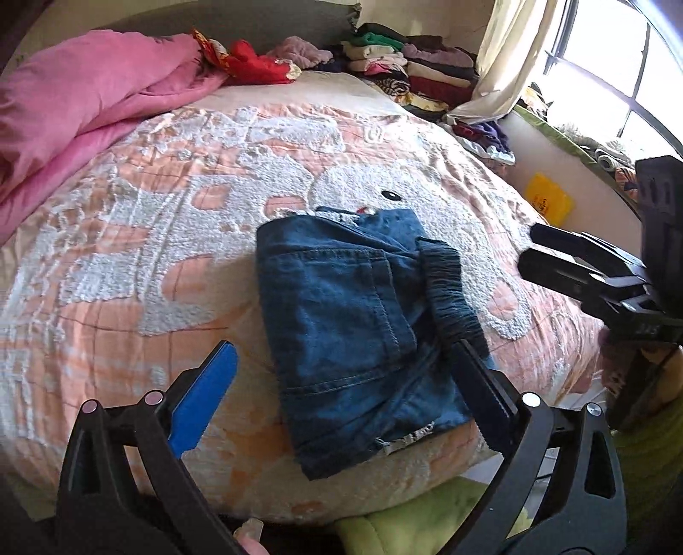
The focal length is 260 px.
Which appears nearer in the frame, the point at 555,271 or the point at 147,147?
the point at 555,271

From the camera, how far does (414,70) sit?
1324 millimetres

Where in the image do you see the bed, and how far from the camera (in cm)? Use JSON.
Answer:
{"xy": [127, 265], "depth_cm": 19.9}

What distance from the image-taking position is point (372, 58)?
126.2cm

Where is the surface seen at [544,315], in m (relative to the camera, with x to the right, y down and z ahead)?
(0.273, 0.057, 0.273)

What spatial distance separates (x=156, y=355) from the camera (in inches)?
6.20

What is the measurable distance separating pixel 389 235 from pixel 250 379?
181mm

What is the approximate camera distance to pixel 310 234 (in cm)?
20.8

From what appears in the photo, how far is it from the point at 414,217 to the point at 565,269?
201 millimetres

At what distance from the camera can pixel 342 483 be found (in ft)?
0.51

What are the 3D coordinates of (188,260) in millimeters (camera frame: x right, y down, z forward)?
(-144, -12, 219)

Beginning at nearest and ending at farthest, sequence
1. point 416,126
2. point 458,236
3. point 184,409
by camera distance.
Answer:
1. point 184,409
2. point 458,236
3. point 416,126

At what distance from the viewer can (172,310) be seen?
0.598 feet

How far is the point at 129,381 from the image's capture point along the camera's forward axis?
139 mm

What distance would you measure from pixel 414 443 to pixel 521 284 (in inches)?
10.04

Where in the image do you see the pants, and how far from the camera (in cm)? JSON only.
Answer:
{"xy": [341, 324], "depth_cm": 16.7}

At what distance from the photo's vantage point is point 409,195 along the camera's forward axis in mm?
377

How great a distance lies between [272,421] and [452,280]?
171mm

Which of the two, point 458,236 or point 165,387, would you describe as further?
point 458,236
